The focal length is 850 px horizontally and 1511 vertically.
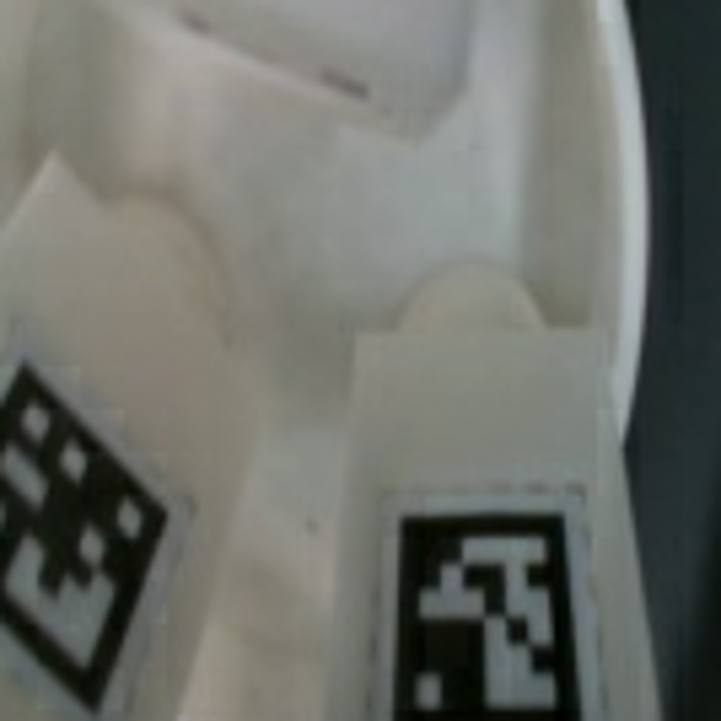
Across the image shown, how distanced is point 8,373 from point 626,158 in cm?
8.4

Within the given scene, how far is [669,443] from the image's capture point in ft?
0.517

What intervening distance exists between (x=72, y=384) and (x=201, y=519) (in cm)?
1.8

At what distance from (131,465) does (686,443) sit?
0.102 metres

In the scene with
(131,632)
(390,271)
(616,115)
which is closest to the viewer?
(131,632)

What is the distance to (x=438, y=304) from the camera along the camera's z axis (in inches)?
5.74

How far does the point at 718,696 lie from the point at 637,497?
0.103 ft

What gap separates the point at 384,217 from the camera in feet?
0.480

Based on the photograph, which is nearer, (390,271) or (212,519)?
(212,519)

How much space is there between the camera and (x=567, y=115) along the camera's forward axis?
136 mm

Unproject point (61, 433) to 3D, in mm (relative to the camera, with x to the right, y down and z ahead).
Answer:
(-36, 5, 107)

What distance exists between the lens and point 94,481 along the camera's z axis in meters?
0.106

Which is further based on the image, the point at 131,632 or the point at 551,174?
the point at 551,174

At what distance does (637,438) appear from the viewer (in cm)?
15.8

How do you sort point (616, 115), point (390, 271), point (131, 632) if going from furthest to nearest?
point (390, 271) > point (616, 115) > point (131, 632)

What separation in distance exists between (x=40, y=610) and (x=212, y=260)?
60 millimetres

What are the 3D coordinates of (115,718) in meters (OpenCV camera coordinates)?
(-0.027, 0.022, 0.095)

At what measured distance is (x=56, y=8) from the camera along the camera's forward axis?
14.6 cm

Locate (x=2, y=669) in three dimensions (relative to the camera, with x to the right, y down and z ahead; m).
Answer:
(-0.037, 0.018, 0.091)

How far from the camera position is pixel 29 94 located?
0.149m

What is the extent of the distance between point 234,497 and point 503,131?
0.185ft

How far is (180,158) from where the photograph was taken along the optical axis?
14.8 centimetres
